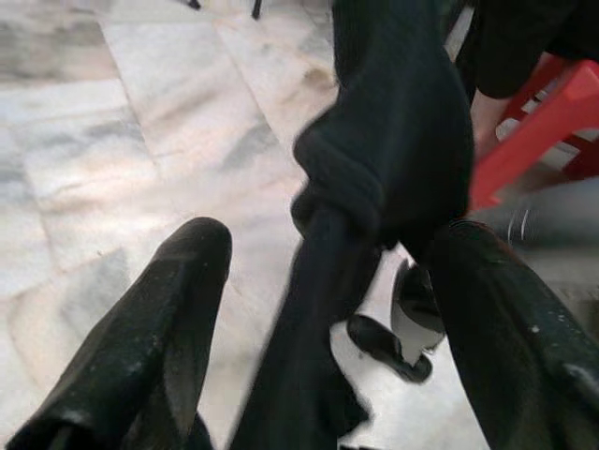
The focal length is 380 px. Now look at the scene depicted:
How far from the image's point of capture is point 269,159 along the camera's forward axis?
97.5cm

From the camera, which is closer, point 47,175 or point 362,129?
point 362,129

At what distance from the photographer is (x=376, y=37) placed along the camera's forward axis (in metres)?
0.099

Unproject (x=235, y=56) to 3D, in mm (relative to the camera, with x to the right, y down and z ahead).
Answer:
(-200, -499, 1118)

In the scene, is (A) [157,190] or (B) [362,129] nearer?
(B) [362,129]

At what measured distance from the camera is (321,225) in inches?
3.54

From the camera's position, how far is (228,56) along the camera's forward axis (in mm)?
1114

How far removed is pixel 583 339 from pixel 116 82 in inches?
46.42

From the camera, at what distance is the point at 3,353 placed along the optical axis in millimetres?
717

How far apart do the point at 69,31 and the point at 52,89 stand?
0.224m

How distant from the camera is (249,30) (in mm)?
1175

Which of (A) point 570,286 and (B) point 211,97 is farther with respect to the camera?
(B) point 211,97

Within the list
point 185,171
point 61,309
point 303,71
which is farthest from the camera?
point 303,71

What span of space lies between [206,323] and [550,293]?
0.065 metres

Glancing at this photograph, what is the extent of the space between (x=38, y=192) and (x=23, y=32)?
0.535 m

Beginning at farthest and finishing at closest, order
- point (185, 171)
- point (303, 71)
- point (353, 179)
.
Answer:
point (303, 71), point (185, 171), point (353, 179)

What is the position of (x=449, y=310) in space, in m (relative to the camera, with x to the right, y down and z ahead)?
(0.033, 0.019, 0.086)

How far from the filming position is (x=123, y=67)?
1046 mm

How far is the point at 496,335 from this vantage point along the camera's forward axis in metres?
0.067

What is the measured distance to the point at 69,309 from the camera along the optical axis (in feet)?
2.509

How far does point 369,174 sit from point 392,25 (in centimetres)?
4.1

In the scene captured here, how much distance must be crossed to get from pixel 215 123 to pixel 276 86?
218 mm

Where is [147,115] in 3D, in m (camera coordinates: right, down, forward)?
(-0.407, -0.287, 0.988)
